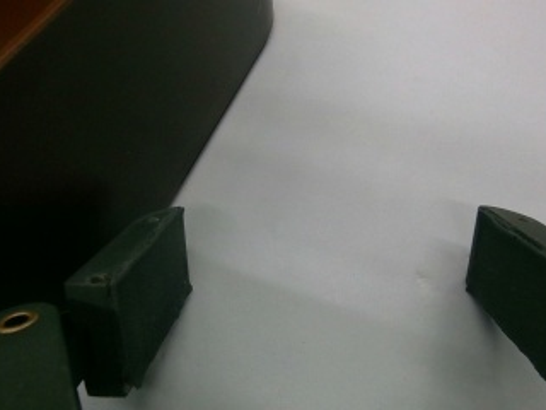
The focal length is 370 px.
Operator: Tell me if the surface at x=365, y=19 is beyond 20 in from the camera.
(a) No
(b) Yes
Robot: a
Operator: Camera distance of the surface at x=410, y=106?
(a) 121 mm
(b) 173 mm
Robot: b
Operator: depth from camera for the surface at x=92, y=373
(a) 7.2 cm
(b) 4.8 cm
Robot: a
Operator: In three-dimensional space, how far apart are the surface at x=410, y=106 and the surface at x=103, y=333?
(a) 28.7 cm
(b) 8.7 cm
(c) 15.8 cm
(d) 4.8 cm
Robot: c
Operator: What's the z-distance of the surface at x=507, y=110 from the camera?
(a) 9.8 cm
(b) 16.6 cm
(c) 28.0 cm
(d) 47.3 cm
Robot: b
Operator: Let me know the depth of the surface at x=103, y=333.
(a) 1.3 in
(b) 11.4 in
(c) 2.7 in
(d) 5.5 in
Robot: c
